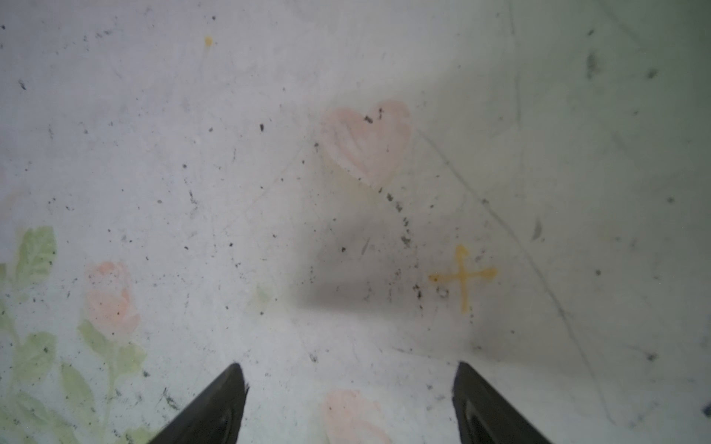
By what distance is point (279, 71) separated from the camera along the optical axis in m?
0.109

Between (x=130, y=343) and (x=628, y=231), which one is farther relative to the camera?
(x=130, y=343)

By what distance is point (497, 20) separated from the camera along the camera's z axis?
8.9cm

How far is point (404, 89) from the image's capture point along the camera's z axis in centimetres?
9.8

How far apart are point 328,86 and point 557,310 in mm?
125

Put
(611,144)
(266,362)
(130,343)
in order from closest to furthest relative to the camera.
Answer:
(611,144)
(266,362)
(130,343)

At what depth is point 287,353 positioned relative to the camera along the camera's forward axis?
0.128m

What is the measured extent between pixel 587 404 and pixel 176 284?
0.199 meters

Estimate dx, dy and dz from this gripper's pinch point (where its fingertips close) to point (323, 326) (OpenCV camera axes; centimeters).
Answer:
(-1.1, -0.8, 2.7)

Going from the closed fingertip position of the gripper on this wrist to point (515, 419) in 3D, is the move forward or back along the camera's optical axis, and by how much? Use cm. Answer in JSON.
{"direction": "back", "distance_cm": 3.0}

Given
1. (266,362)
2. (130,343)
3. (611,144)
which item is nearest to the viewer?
(611,144)

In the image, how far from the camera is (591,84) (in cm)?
8.5

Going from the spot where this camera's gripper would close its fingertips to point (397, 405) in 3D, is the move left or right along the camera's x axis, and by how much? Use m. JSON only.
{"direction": "right", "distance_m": 0.024}

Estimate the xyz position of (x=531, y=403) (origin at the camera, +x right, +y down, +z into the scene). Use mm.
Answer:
(77, 66, 104)

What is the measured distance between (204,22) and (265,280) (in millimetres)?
115

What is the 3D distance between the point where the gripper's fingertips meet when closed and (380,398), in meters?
0.038

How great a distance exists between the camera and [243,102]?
0.114 m

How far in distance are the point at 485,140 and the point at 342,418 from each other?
136 millimetres

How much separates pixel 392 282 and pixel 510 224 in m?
0.051

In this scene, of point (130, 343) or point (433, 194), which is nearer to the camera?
point (433, 194)

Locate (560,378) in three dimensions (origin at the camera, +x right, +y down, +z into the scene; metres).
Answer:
(0.086, 0.055, 0.100)

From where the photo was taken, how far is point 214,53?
0.114 m

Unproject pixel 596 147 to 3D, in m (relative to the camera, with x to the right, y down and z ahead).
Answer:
(0.087, -0.028, 0.087)

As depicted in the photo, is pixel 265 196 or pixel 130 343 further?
pixel 130 343

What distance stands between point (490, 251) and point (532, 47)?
2.74 inches

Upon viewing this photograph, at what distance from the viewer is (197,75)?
0.117 m

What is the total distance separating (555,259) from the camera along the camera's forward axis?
9.5 centimetres
